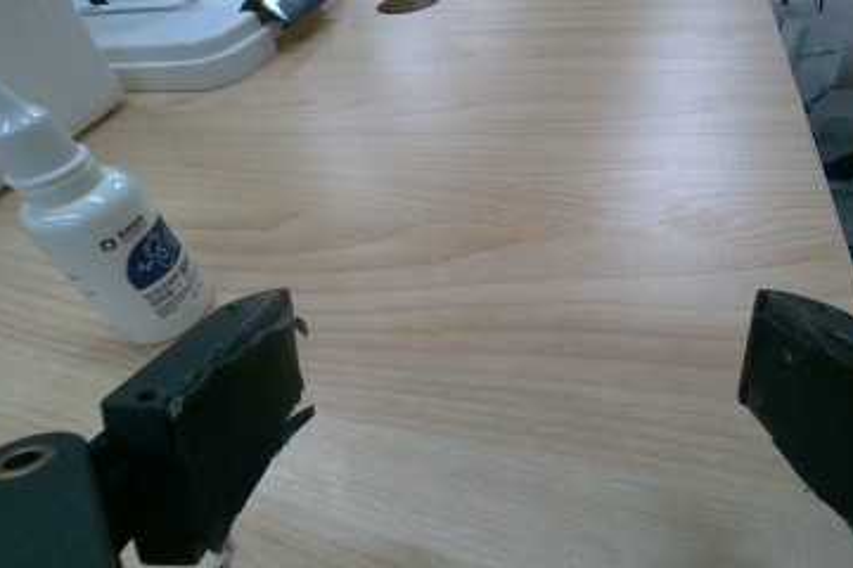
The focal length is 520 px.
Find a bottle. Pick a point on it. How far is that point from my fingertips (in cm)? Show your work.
Where the fingertips would meet: pixel (518, 313), depth: about 11.2 cm
Bottle: pixel (103, 237), depth: about 14.0 cm
Forward = object depth - fingertip depth = 14.0 - 11.2 = 2.8 cm
Right of the fingertips: about -11.2 cm
Down from the fingertips: about -1.9 cm
Distance = sqrt(forward^2 + right^2 + down^2) = sqrt(2.8^2 + (-11.2)^2 + (-1.9)^2) = 11.7 cm
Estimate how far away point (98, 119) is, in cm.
30.2
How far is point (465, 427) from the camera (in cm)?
13.3
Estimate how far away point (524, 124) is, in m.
0.24
